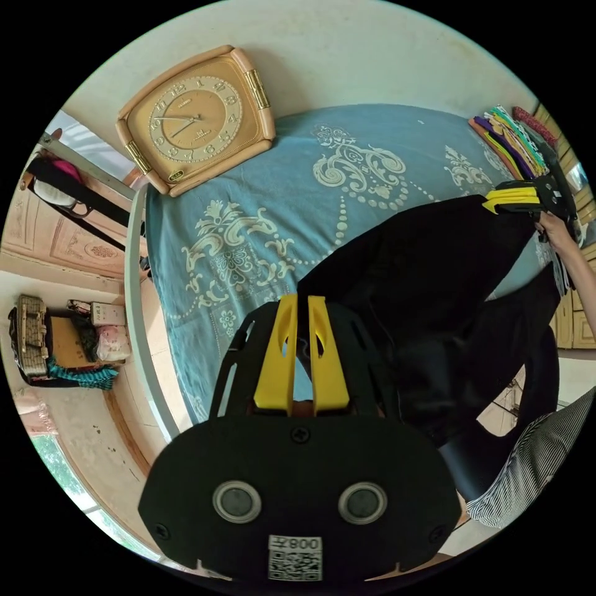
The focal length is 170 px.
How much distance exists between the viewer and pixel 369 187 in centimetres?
46.7

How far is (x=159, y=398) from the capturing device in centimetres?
38.1

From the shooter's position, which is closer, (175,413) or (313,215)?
(313,215)

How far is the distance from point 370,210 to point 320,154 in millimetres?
297

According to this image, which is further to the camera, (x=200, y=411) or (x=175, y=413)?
(x=175, y=413)

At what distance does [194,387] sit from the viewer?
487 millimetres

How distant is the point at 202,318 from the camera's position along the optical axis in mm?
503

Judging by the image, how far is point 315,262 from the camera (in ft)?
1.540

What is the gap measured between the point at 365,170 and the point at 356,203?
158mm

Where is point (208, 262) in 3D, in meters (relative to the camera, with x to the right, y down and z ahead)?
(-0.294, -0.130, 0.515)

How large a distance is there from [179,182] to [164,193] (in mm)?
79

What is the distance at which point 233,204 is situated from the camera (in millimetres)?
522

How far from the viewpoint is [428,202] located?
0.436 meters

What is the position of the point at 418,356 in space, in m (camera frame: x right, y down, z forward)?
(0.307, 0.138, 0.378)

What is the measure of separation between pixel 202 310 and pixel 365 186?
0.657 meters

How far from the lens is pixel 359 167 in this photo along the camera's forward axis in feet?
1.558

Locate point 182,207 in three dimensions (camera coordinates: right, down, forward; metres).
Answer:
(-0.477, -0.391, 0.556)

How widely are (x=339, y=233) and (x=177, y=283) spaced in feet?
1.826

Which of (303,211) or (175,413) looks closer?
(303,211)

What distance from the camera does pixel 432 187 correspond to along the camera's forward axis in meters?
0.435

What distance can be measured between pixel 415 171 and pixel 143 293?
2.532 metres
